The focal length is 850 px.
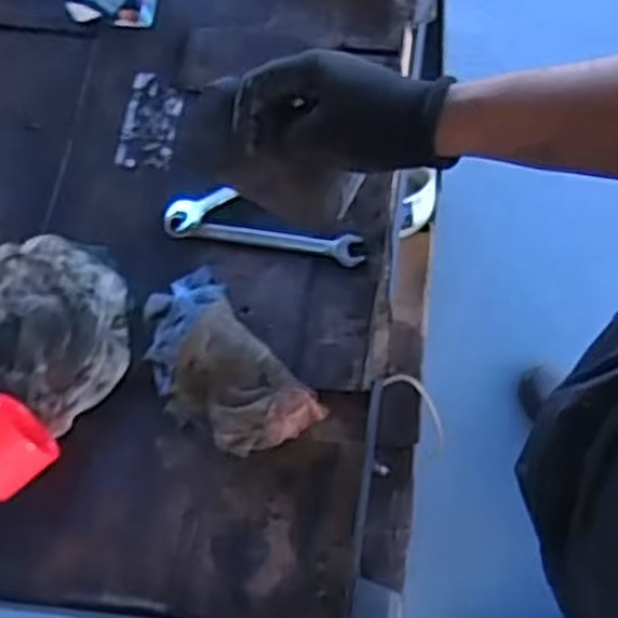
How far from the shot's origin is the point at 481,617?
1315 mm

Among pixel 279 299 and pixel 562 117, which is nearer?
pixel 562 117

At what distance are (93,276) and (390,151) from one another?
337 millimetres

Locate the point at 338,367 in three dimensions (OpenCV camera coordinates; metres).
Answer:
(0.026, 0.048, 0.708)

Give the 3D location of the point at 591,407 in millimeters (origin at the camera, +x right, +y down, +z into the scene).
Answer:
(192, 67, 565)

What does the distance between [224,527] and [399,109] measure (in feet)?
1.142

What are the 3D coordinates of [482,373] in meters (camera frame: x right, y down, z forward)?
(0.289, 0.106, 1.399)

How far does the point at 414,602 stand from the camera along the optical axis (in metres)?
1.328

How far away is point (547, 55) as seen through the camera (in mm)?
1791

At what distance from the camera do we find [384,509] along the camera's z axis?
1334mm

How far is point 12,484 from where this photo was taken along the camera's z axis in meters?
0.678

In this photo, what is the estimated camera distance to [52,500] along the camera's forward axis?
0.711m

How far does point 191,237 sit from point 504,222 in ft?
2.241

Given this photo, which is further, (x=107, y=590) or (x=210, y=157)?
(x=107, y=590)

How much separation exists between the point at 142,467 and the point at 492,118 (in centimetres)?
39.8

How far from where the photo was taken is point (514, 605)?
4.310ft

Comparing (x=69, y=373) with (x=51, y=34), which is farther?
(x=51, y=34)

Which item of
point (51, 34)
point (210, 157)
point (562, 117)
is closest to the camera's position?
point (562, 117)

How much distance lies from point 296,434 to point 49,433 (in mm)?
198

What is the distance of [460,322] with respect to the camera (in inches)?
53.80

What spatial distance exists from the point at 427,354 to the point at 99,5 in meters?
0.768

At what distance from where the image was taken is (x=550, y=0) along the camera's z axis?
1771 mm

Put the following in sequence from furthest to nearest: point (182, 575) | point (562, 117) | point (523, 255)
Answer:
point (523, 255)
point (182, 575)
point (562, 117)
